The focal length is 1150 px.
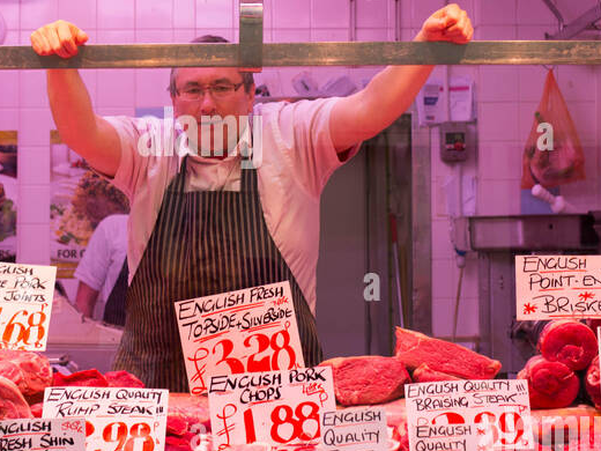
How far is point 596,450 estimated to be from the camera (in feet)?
11.3

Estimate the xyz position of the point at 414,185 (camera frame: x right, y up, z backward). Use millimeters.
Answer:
(364, 130, -3759)

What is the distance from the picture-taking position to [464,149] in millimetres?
3693

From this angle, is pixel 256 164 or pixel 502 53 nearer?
pixel 502 53

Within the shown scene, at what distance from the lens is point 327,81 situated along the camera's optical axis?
3.73 m

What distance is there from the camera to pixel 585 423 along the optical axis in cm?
348

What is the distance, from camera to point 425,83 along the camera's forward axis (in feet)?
11.8

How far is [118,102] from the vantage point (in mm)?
3733

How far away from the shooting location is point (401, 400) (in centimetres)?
348

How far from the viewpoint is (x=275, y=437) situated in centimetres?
332

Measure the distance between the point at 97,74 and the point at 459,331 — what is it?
53.8 inches

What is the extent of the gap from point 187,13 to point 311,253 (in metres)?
0.94

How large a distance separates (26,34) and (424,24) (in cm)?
118

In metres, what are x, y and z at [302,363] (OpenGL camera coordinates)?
(0.00, -0.42, -3.55)

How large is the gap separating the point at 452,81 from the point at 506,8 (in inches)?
11.2

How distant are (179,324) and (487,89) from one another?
122 cm

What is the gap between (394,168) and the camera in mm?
3768

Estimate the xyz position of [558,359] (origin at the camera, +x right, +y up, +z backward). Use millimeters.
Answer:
(779, -403, -3586)

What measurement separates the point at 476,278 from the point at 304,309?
54 centimetres
